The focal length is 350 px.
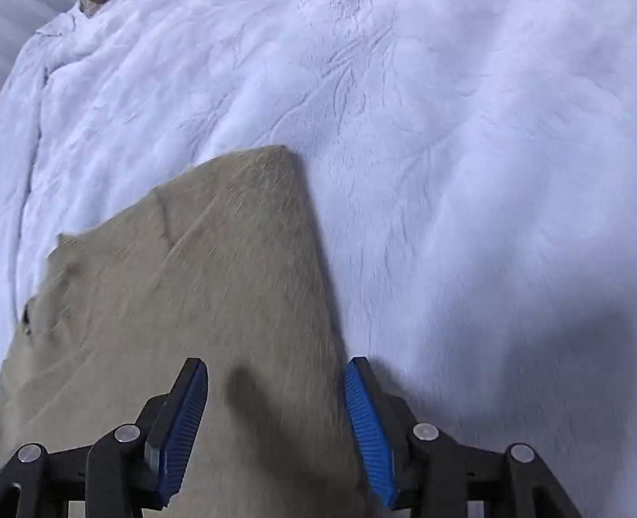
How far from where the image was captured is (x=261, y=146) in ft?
0.528

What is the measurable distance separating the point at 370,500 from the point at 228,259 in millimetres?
121

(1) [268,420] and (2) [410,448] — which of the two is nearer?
(2) [410,448]

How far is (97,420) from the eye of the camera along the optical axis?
0.165 m

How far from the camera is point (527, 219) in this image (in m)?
0.110

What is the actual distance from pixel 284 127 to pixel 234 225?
0.176ft

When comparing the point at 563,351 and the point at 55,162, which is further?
the point at 55,162

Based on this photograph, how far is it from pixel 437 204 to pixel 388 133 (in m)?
0.038

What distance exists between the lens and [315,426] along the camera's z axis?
0.122 metres

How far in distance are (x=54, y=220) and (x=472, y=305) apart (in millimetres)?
365

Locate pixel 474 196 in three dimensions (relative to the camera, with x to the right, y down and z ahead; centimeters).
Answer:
(6.0, -2.4, 12.1)

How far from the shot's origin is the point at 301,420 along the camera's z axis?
124 millimetres

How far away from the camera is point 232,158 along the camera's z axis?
166mm

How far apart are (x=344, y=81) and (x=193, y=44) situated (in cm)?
15.4

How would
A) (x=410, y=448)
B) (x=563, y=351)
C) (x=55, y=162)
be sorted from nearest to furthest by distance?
(x=410, y=448)
(x=563, y=351)
(x=55, y=162)

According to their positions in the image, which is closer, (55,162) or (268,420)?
(268,420)

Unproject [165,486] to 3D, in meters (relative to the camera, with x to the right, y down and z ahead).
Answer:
(-0.033, 0.052, 0.060)

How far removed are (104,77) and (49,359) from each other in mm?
270

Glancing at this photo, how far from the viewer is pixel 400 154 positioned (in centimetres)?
13.5

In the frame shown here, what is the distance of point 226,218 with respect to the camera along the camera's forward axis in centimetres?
16.0

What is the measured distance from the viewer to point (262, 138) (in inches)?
6.41

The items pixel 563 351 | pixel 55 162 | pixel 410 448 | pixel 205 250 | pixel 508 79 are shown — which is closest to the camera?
pixel 410 448

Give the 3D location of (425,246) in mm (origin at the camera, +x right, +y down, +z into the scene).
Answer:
(40, -5, 124)
